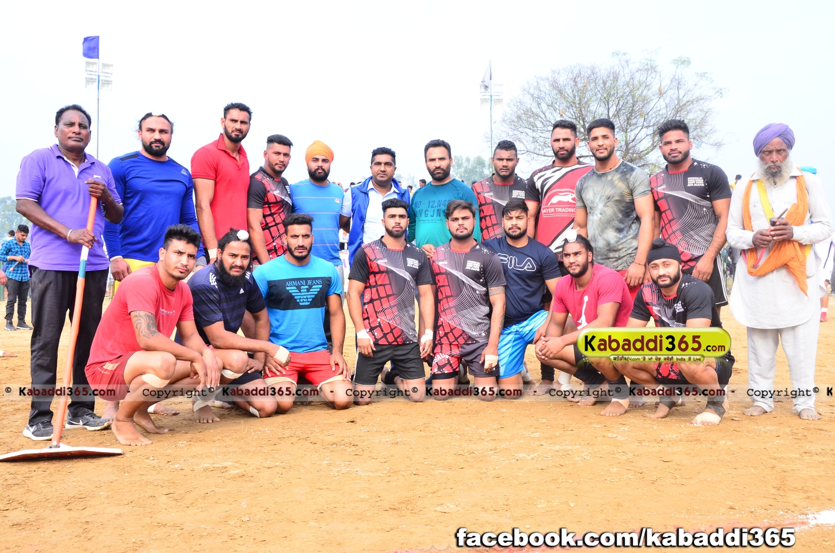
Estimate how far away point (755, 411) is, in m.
5.247
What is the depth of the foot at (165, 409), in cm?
538.0
